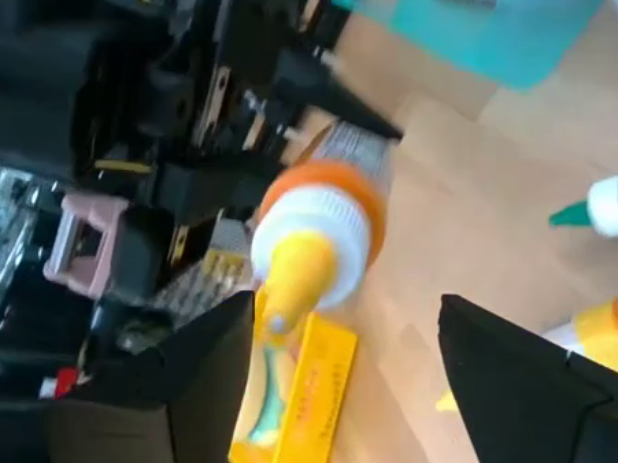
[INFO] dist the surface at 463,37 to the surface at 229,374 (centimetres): 35.3
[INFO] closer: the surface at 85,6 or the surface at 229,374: surface at 229,374
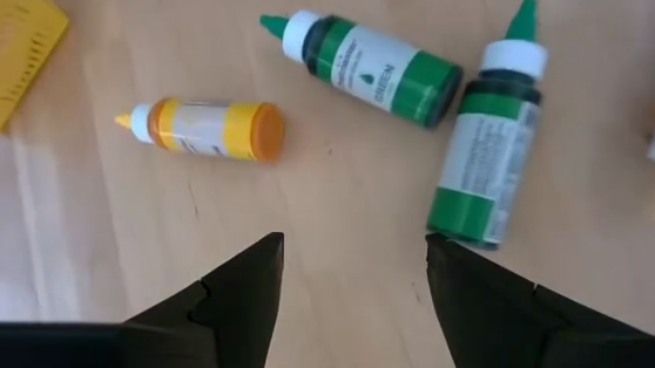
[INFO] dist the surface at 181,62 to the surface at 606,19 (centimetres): 25.2
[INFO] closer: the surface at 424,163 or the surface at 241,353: surface at 241,353
